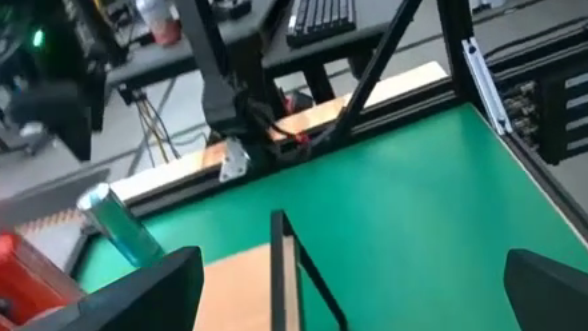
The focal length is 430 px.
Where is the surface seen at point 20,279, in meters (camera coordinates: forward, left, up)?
(0.345, 0.216, -0.090)

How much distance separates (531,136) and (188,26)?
0.599 meters

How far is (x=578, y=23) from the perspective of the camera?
73.1 cm

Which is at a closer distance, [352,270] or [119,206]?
[352,270]

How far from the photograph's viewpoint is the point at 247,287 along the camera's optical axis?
0.359m

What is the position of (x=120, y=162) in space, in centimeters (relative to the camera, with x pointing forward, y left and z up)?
(320.4, 125.5, 2.0)

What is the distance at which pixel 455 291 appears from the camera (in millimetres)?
445

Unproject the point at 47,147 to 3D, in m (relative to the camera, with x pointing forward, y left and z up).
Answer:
(4.020, 2.229, 0.158)

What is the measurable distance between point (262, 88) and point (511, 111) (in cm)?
53.4

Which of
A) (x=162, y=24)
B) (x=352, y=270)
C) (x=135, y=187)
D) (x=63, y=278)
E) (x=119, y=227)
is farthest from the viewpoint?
(x=162, y=24)

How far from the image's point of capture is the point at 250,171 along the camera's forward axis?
0.762 metres

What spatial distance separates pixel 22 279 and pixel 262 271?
19.0 cm

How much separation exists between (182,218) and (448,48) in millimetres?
517

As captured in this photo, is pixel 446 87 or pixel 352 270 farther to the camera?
pixel 446 87

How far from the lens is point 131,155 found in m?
3.220

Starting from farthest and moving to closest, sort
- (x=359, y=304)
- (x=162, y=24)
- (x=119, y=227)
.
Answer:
(x=162, y=24) > (x=119, y=227) > (x=359, y=304)

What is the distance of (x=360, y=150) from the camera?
28.04 inches

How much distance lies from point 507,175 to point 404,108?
0.804 feet

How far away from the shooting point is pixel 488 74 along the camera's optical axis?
0.625 metres

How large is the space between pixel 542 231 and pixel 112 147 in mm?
3467

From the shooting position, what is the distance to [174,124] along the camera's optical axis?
3143 mm

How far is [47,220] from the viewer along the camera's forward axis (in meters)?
2.862

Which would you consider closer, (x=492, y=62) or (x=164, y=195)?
(x=492, y=62)
